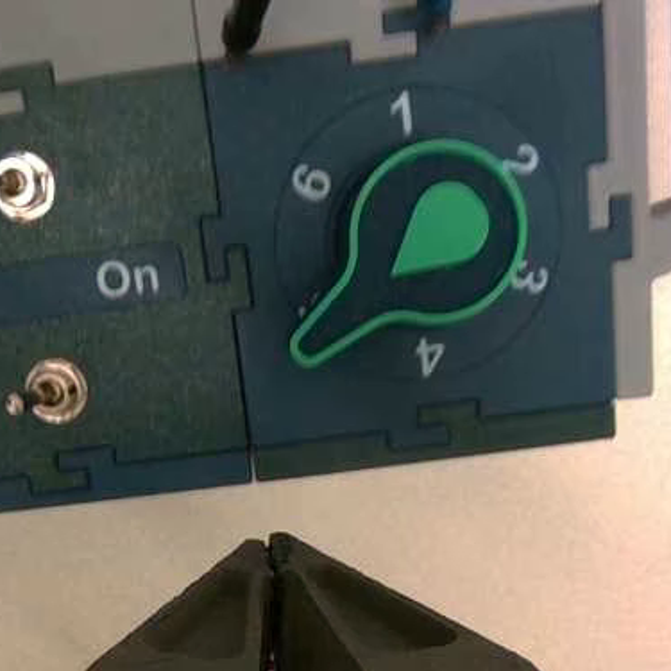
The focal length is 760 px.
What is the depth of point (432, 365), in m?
0.203
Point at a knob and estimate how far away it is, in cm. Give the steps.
Pixel: (419, 249)
Opposite edges: (342, 232), (490, 306)
Span in the image = √((490 - 342)² + (306 - 232)²) = 165 px
Actual span ≈ 3.9 cm
Distance from the camera = focal length × actual span / span in the image = 760 × 3.9 / 165 = 18.0 cm
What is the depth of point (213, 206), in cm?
19.7
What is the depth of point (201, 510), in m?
0.304
